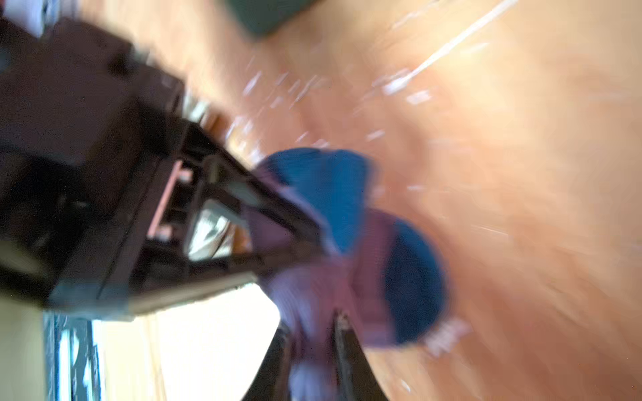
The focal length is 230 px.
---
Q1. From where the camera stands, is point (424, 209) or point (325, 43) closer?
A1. Point (424, 209)

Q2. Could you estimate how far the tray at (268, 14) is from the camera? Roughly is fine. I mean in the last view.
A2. 216 mm

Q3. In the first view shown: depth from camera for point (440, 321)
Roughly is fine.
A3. 144 mm

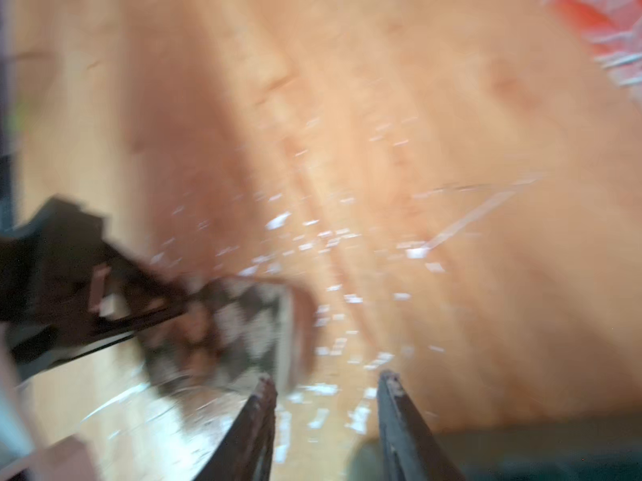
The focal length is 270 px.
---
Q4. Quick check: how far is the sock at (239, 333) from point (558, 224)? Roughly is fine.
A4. 330 mm

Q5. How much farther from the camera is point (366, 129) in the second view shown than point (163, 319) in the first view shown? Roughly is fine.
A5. 104 mm

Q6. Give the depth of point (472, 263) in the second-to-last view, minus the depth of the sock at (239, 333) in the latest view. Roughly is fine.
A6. -81 mm

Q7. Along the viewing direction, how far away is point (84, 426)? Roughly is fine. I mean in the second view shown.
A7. 217 mm

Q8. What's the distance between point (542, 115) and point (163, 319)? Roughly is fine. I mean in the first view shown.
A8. 332 mm

